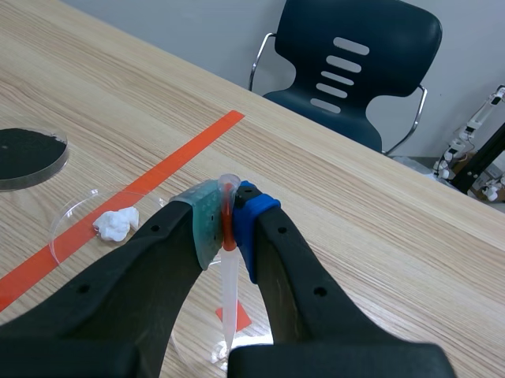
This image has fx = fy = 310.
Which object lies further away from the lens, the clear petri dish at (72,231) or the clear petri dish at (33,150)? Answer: The clear petri dish at (33,150)
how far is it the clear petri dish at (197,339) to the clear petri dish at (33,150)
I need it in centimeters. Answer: 23.2 cm
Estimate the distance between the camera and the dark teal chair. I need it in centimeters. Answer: 91.9 cm
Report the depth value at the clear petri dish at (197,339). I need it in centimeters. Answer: 20.9 cm
